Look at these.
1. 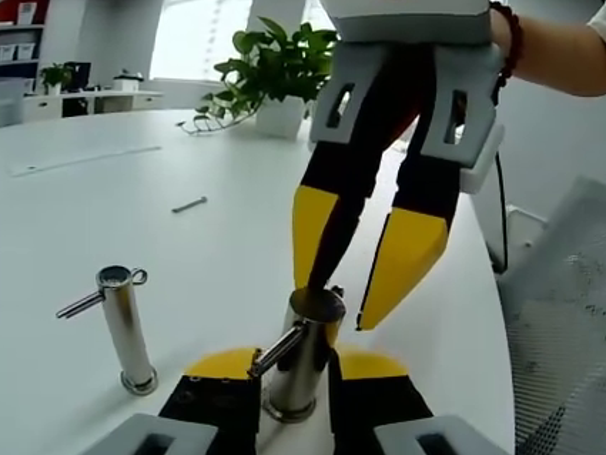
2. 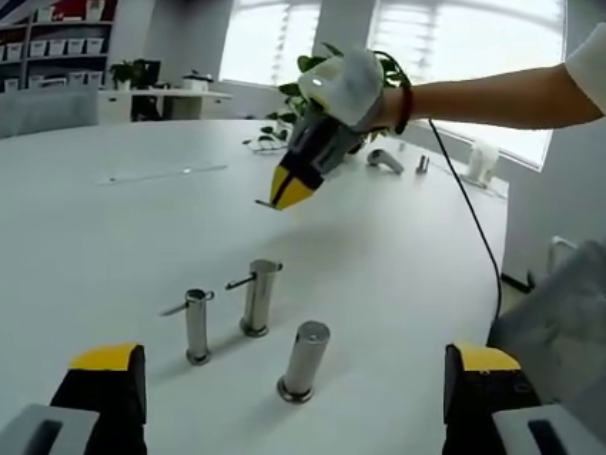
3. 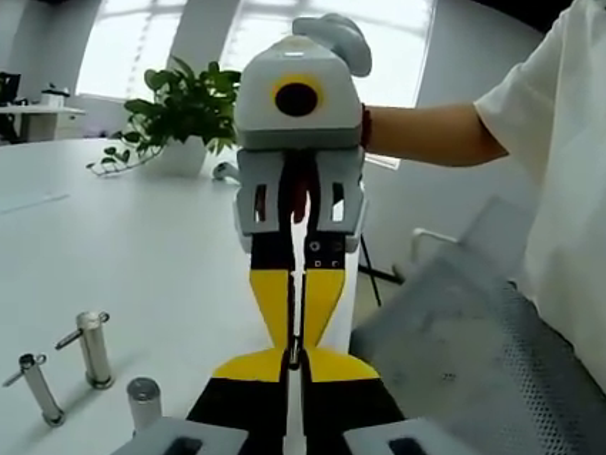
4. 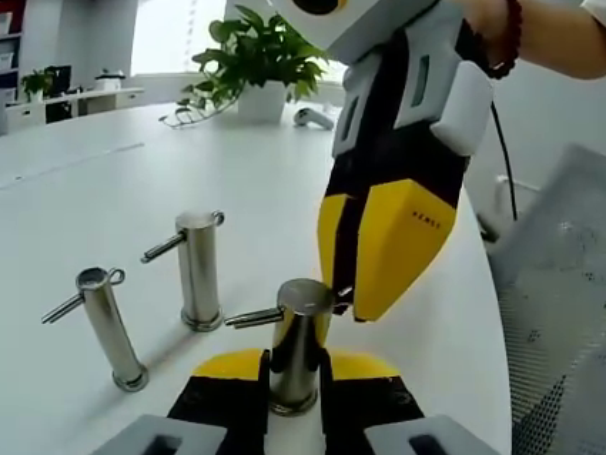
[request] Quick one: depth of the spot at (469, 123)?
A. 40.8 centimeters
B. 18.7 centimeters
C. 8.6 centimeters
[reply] C.
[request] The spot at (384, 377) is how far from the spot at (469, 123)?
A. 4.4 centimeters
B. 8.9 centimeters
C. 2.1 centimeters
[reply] B.
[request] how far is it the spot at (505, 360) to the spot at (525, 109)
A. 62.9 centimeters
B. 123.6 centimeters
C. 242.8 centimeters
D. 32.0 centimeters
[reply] C.
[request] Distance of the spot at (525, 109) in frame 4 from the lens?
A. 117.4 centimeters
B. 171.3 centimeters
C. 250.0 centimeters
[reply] B.
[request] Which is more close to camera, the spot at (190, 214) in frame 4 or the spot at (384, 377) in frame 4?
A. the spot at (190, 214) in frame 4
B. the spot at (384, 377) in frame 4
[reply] B.
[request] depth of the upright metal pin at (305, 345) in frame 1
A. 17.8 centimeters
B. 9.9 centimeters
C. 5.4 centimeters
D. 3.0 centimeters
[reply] B.
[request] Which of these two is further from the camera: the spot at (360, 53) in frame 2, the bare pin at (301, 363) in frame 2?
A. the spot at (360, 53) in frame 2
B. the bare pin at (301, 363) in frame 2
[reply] A.
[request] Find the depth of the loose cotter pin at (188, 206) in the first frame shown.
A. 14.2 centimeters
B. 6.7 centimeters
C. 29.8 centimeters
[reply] C.
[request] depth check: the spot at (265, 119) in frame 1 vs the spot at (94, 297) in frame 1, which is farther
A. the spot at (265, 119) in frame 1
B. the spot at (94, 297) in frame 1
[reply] A.
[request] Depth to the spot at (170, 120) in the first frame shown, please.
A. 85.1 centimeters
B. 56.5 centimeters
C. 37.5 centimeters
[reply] A.
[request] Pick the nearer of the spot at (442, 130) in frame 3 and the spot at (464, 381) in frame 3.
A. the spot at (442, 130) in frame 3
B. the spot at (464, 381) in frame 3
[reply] B.
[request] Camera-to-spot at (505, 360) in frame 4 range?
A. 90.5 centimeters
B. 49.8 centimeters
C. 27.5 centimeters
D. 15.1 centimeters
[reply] D.
